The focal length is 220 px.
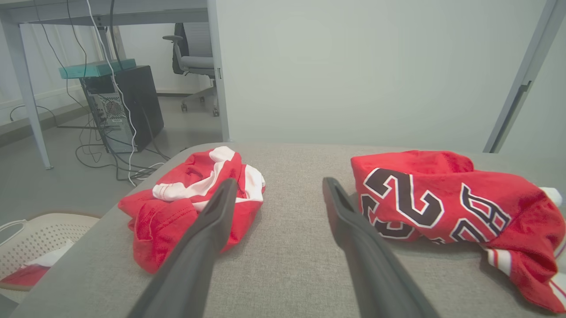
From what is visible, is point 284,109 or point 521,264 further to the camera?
point 284,109

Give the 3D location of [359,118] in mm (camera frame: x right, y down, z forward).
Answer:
(263, -175, 751)

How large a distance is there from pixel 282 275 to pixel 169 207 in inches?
5.22

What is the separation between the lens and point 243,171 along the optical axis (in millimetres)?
306

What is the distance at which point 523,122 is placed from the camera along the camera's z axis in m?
0.691

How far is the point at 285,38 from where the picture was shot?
25.90 inches

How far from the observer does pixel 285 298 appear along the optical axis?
0.647ft

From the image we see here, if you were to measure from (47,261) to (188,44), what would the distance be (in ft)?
7.047

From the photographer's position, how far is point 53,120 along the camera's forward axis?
1674mm

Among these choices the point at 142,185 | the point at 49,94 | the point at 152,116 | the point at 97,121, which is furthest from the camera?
the point at 49,94

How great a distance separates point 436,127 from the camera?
0.732m

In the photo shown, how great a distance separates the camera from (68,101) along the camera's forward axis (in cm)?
174.5

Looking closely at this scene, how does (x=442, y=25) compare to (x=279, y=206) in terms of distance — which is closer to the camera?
(x=279, y=206)

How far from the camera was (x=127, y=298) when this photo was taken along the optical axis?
0.200 meters

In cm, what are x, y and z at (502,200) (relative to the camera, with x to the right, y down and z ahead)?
(21.8, 3.2, 20.6)

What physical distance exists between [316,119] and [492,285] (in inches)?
25.38

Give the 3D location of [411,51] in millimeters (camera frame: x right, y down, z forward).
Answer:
(381, -348, 633)

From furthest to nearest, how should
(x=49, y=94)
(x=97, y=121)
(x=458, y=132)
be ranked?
(x=49, y=94), (x=97, y=121), (x=458, y=132)

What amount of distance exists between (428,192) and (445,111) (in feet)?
2.149

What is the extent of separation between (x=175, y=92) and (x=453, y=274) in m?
3.072

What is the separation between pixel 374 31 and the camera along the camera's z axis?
2.030 ft

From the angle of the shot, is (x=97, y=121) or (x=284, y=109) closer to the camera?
(x=284, y=109)

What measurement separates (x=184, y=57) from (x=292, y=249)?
2.321 metres
